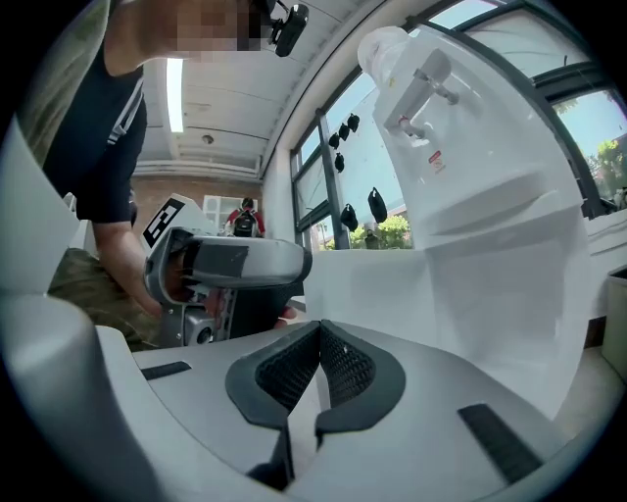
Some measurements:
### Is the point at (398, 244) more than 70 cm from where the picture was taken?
Yes

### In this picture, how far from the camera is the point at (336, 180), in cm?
Approximately 145.5 cm

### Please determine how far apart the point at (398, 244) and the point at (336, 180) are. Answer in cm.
Approximately 92.4 cm

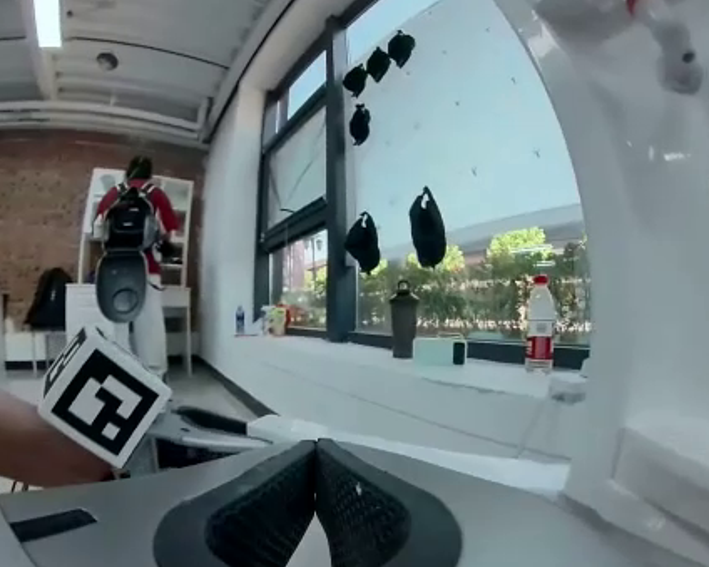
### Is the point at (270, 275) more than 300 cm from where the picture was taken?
No

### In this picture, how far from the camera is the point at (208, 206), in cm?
Approximately 225.4 cm

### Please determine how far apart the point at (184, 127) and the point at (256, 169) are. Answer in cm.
Approximately 128.5 cm

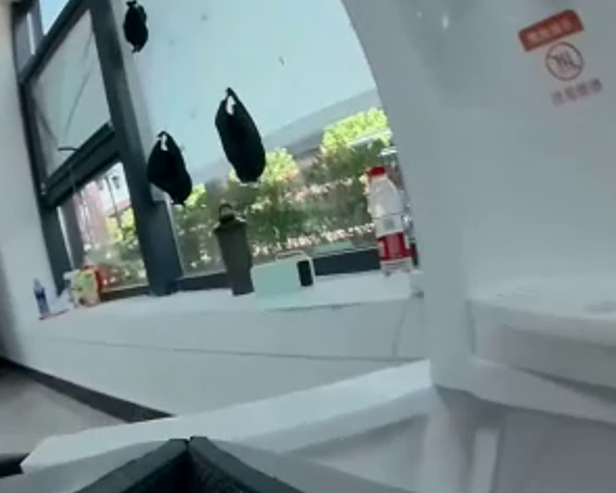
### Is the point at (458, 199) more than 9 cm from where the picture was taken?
Yes

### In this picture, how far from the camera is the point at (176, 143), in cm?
Approximately 103.5 cm

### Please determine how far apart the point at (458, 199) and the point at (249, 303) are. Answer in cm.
Approximately 53.8 cm

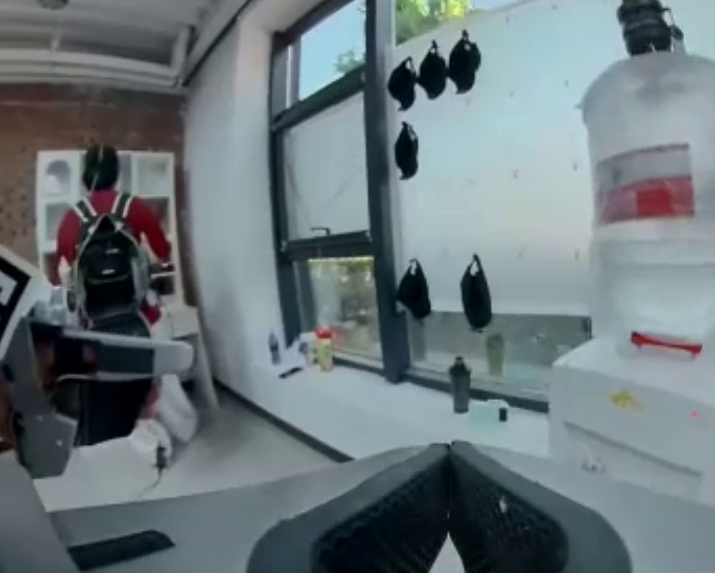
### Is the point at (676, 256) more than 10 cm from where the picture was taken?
Yes

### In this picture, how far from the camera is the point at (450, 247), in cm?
Approximately 127.1 cm

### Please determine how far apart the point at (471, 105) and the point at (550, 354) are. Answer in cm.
Approximately 103.8 cm

